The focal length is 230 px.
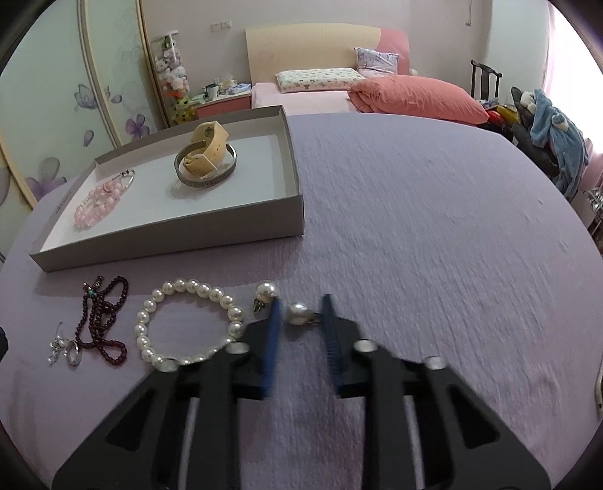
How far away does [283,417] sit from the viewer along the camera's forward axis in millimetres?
91

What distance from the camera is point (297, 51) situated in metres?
1.462

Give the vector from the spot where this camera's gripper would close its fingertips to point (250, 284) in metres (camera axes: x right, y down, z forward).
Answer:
(-0.032, -0.012, 0.011)

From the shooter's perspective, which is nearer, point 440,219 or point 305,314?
point 305,314

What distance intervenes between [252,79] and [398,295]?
6.968 feet

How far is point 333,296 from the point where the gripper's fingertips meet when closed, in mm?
19

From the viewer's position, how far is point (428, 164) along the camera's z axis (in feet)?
0.737

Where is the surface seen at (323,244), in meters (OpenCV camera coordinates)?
(0.015, 0.000, 0.158)

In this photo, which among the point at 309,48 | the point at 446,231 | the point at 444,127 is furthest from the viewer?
the point at 309,48

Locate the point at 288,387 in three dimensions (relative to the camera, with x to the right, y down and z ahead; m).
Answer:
(-0.006, 0.071, 0.101)

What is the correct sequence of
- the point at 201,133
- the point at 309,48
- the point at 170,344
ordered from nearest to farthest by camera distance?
the point at 170,344
the point at 201,133
the point at 309,48

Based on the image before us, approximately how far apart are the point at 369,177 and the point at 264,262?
130 mm

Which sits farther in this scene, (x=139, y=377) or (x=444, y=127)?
(x=444, y=127)

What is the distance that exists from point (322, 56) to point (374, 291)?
7.057 feet

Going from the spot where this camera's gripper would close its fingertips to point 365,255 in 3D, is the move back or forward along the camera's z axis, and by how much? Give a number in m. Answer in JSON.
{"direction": "forward", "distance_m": 0.021}

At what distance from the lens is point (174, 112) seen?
5.275 ft

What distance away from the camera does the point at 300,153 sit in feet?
0.790

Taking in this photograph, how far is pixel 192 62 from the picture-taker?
54.67 inches

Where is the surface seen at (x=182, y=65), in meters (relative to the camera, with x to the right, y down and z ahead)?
(-1.039, -1.570, 1.375)

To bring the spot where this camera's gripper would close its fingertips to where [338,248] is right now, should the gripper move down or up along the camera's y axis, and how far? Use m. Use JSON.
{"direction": "up", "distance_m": 0.034}

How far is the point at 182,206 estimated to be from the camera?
193 mm

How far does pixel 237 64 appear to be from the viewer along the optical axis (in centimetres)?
150.9

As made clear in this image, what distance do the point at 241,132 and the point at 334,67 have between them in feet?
6.451

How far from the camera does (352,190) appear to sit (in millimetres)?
195

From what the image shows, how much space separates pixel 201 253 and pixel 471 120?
137.6 centimetres

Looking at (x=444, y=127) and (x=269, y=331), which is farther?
(x=444, y=127)

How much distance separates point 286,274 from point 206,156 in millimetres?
137
